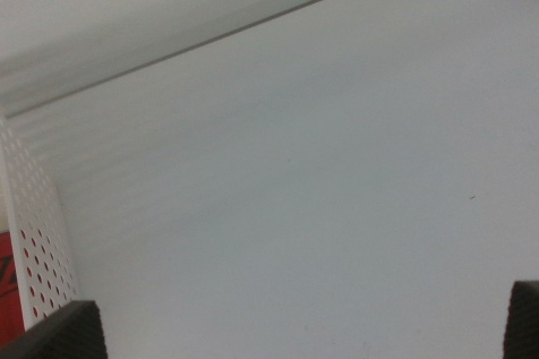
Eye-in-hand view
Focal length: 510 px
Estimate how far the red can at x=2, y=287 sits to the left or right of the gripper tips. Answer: Close to 22.8 cm left.
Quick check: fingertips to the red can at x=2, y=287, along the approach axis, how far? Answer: 26.2 cm or so.
